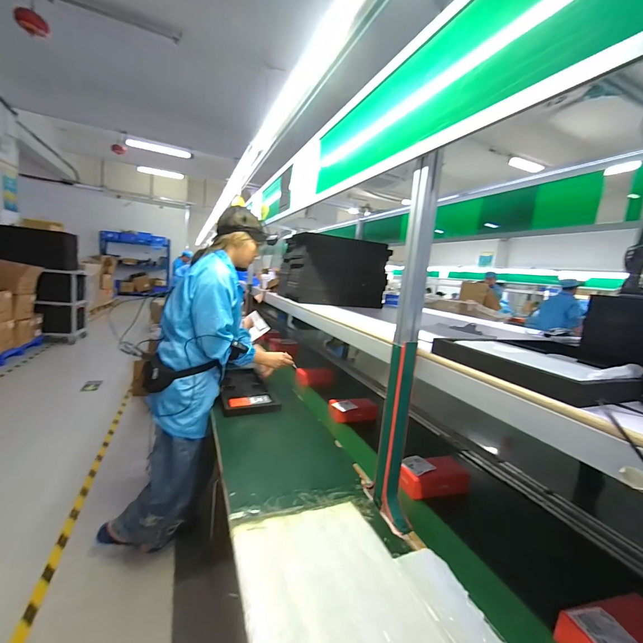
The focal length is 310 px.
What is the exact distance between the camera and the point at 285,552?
62.2 centimetres

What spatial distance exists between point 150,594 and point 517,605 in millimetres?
1319

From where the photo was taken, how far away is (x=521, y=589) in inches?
35.09

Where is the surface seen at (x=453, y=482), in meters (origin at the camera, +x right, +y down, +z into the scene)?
(0.364, 0.443, 0.859)

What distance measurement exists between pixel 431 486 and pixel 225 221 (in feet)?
4.253

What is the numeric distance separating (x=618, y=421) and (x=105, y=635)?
1605 mm

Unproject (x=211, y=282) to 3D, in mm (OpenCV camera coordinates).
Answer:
(-427, -150, 1208)

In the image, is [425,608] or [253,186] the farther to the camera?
[253,186]

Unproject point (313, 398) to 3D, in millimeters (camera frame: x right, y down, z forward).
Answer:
(-36, 365, 1475)

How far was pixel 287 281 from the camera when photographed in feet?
5.739

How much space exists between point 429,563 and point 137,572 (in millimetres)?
1342

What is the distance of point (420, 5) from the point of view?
0.643m

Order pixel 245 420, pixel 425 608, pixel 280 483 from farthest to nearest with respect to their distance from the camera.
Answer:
pixel 245 420 > pixel 280 483 > pixel 425 608

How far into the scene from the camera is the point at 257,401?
129.7 cm

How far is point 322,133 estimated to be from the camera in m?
1.174

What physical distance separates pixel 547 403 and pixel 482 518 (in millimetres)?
755

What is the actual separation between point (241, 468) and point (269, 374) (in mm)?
616

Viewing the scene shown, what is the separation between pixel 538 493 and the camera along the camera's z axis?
0.908 m

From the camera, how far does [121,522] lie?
129.9 centimetres

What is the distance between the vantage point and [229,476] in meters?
0.864

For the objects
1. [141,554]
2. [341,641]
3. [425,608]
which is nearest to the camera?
[341,641]

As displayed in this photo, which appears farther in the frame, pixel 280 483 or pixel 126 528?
pixel 126 528

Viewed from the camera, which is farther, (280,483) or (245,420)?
(245,420)
